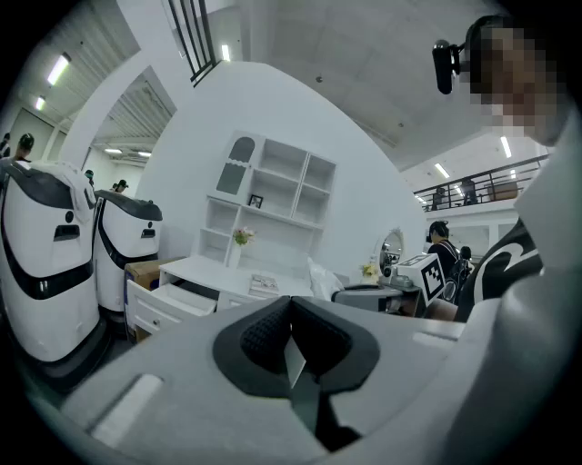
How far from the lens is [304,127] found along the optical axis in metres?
1.422

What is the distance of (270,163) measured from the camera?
4.379ft

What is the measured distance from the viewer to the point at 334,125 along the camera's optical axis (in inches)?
59.00

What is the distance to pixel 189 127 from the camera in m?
1.218

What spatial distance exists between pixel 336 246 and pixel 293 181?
2.702 ft

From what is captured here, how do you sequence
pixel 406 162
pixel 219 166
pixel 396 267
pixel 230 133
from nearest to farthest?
pixel 396 267, pixel 219 166, pixel 230 133, pixel 406 162

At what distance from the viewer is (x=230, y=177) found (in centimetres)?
102.9

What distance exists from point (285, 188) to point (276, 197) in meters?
0.131

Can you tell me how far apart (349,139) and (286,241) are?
155.1 cm

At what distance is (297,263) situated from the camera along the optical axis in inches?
53.87

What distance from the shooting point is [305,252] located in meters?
1.385

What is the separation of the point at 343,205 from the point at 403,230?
106.6cm

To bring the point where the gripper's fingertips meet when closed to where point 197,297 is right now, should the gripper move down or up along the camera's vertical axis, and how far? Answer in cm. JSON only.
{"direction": "down", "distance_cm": 35.2}

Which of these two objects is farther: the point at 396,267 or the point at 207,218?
the point at 207,218

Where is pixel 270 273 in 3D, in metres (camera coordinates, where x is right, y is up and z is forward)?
(-0.190, -0.404, 1.240)

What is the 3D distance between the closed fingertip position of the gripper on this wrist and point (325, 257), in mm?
1381

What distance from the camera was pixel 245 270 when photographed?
112.9 cm

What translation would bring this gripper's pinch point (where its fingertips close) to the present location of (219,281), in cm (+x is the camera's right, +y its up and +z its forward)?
(-44.1, -25.4, 64.3)

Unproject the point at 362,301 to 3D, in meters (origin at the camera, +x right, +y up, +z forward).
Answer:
(0.106, -0.106, 0.176)

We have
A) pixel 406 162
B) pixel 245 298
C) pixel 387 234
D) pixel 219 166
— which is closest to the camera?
pixel 245 298

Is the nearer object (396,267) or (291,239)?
(396,267)

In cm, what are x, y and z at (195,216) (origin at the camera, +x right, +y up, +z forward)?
(-95.7, 14.3, 122.1)

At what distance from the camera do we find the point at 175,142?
3.904ft

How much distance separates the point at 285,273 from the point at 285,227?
46.7cm

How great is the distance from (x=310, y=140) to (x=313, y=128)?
19.9 cm

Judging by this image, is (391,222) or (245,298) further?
(391,222)

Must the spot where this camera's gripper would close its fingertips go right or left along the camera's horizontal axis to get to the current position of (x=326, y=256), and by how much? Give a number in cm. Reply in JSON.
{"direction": "right", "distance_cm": 37.8}
